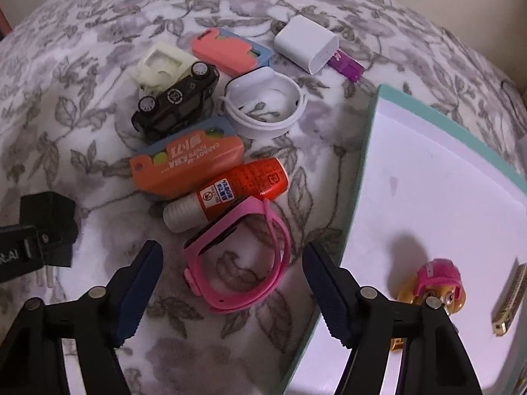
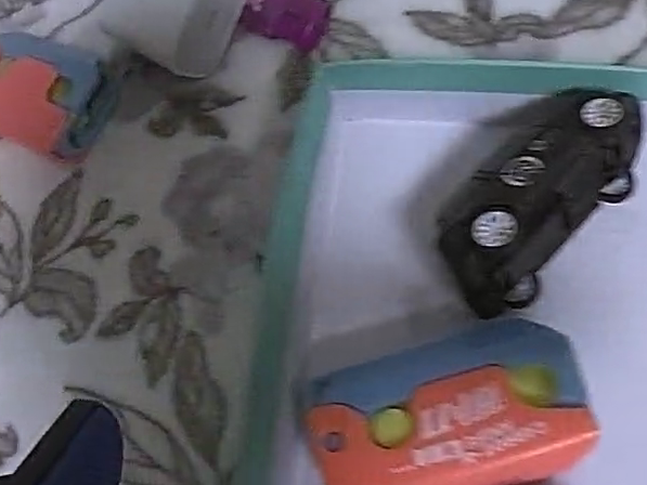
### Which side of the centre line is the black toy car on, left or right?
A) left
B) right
B

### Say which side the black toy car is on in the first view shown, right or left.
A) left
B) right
A

